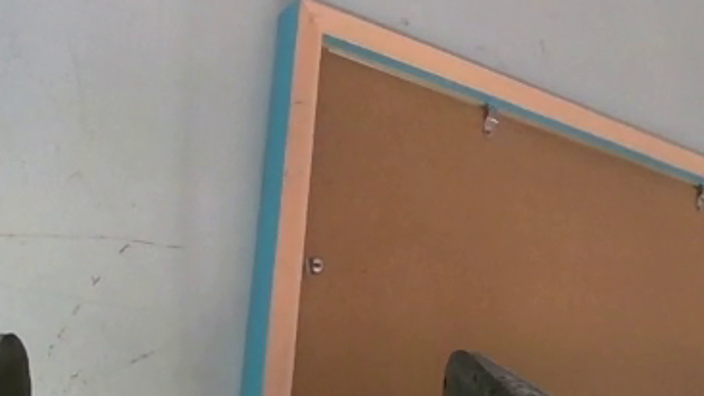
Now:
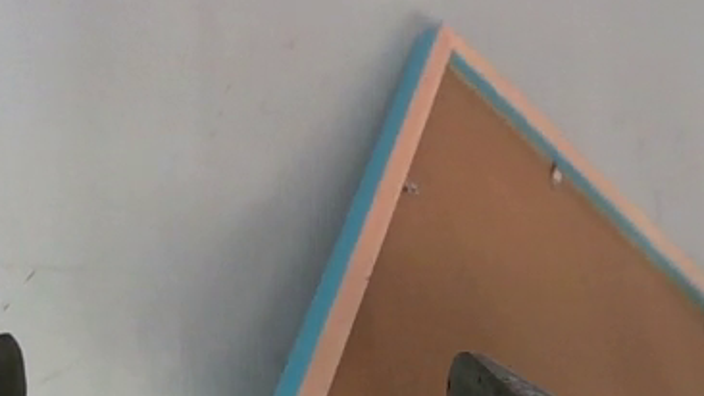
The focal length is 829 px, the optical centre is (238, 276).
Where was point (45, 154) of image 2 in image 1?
[144, 121]
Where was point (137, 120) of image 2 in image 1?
[241, 91]
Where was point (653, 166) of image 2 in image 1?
out of view
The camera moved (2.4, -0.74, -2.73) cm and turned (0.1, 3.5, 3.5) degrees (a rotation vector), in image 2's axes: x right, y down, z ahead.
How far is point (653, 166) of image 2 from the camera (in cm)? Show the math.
Same point in image 1: out of view, so can't triangulate
Depth by eye ≈ 63.9 cm
